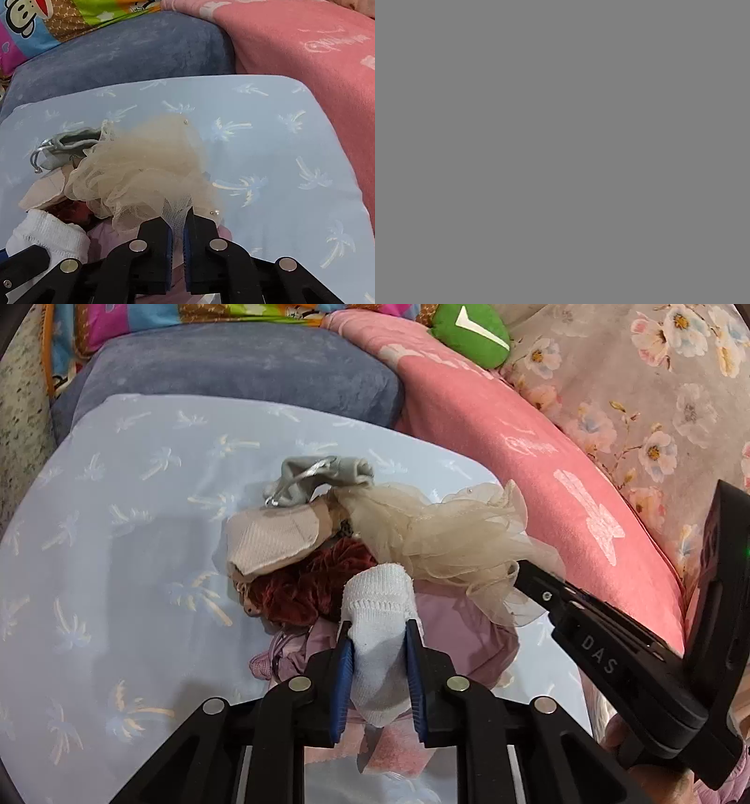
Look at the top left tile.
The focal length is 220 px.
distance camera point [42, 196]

18.4 centimeters.

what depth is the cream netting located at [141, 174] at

12.3 centimeters.

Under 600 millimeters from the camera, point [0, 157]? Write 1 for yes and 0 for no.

1

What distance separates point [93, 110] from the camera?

34.9 centimeters.

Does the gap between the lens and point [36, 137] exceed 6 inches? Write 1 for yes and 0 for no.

1

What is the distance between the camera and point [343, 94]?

29.2 centimeters.

